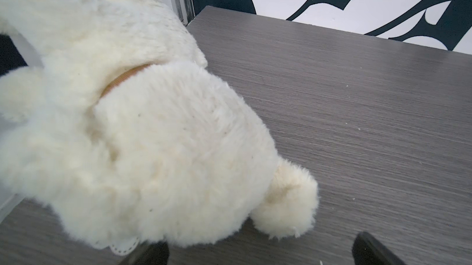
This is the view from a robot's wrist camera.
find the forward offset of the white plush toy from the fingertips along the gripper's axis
1.0 cm more.
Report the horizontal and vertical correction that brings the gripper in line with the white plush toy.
Move 5.1 cm to the left and 4.7 cm up.
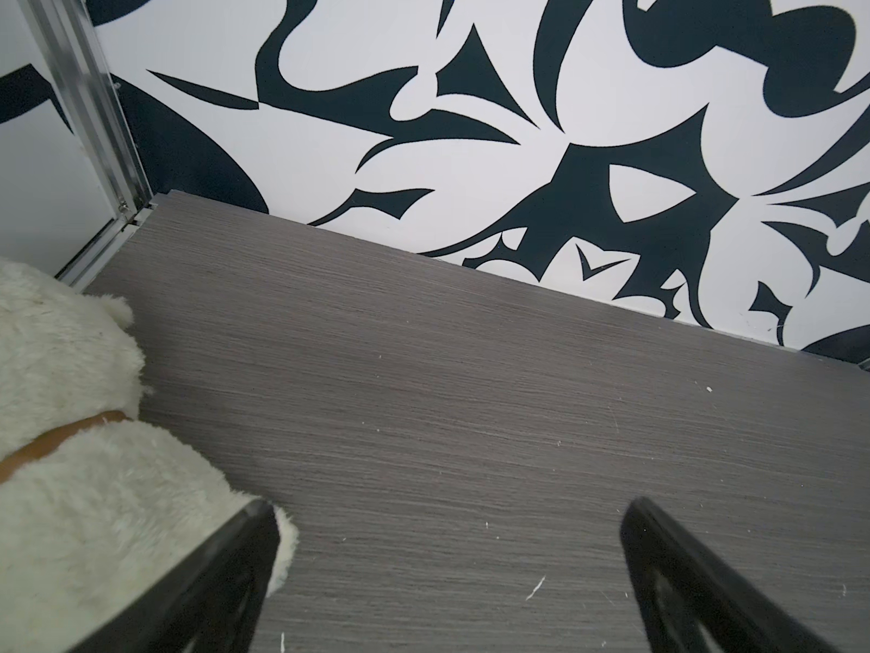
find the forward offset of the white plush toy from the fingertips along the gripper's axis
3.3 cm more.
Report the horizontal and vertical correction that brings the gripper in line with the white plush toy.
Move 17.3 cm to the left and 7.1 cm down.
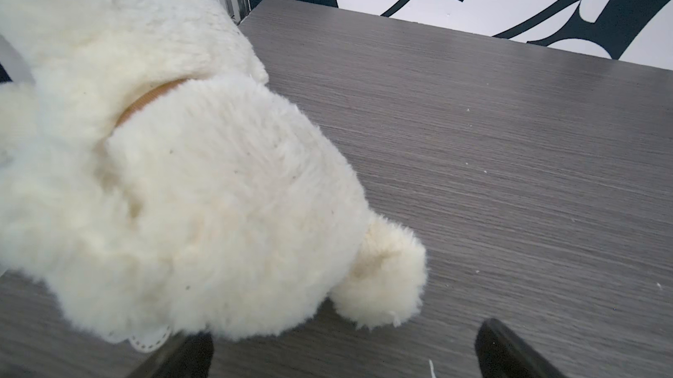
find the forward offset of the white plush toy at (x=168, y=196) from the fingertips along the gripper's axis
1.0 cm more.
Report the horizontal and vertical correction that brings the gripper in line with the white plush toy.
Move 5.0 cm to the left and 4.6 cm up.
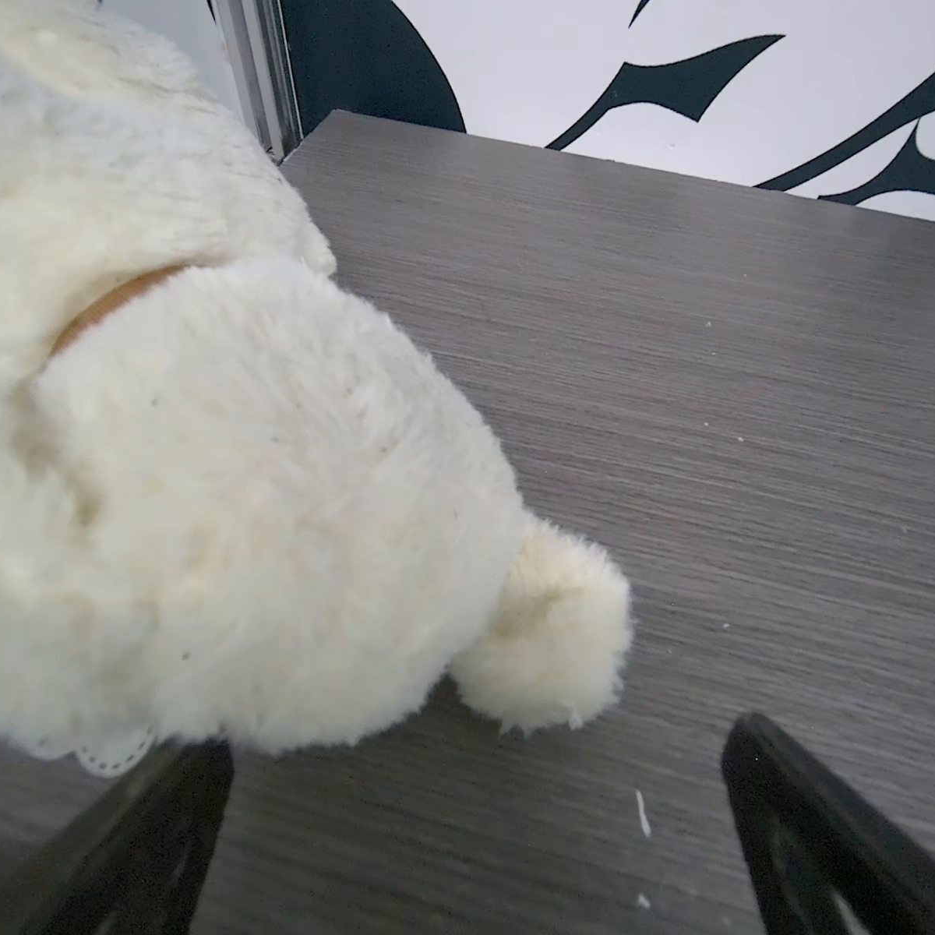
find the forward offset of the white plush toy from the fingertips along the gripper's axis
1.0 cm more.
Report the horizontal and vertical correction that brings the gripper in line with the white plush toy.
Move 5.1 cm to the left and 4.7 cm up.
